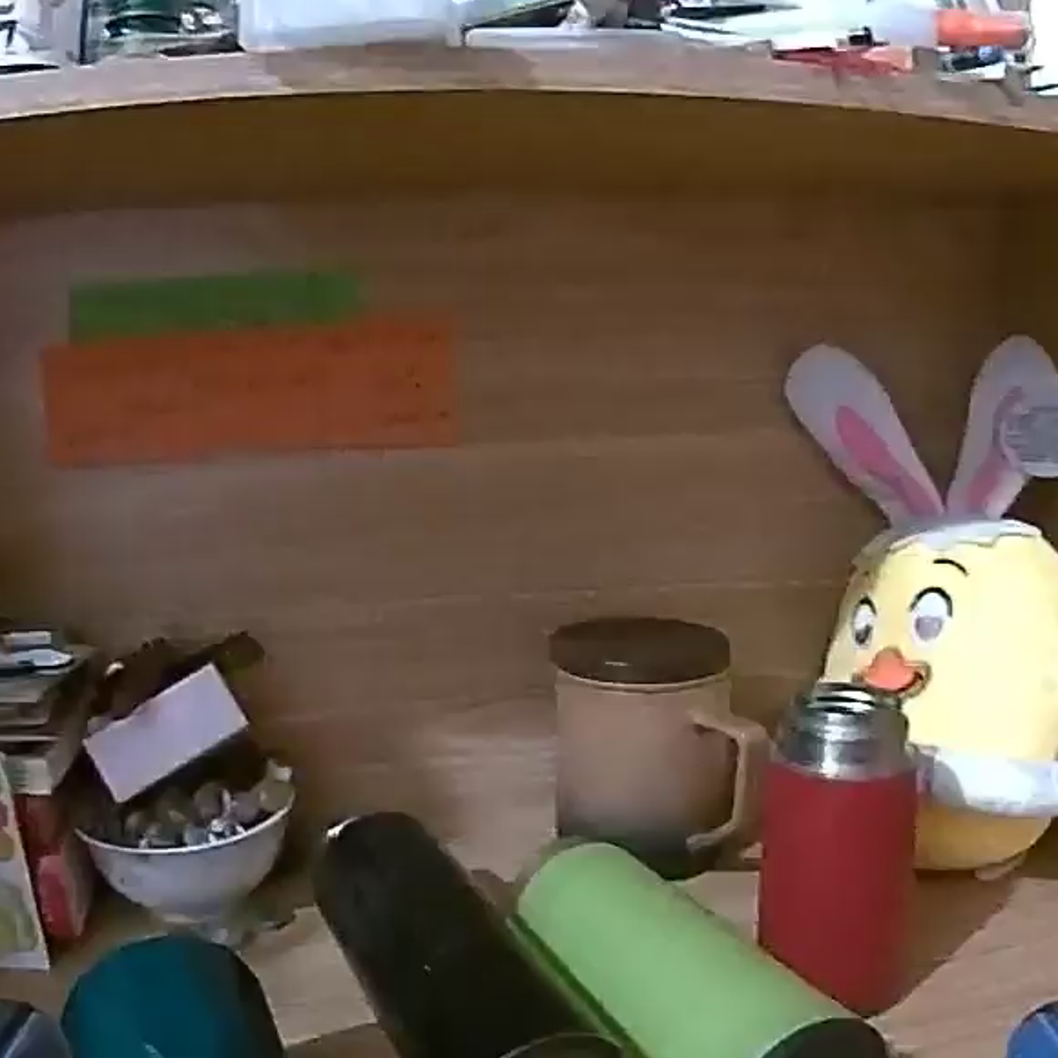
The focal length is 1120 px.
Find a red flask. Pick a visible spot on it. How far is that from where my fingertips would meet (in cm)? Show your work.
Where the fingertips would meet: at (533, 986), depth: about 13.1 cm
Red flask: at (838, 792), depth: about 40.1 cm
Forward = object depth - fingertip depth = 40.1 - 13.1 = 27.0 cm
Right of the fingertips: about 11.2 cm
Down from the fingertips: about 0.1 cm
Straight-line distance = sqrt(forward^2 + right^2 + down^2) = sqrt(27.0^2 + 11.2^2 + 0.1^2) = 29.2 cm
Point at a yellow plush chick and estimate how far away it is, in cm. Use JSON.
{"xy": [960, 621], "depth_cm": 50.5}
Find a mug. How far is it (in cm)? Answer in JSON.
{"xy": [655, 776], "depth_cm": 53.5}
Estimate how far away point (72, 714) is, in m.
0.478
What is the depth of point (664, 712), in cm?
52.4
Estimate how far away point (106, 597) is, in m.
0.548
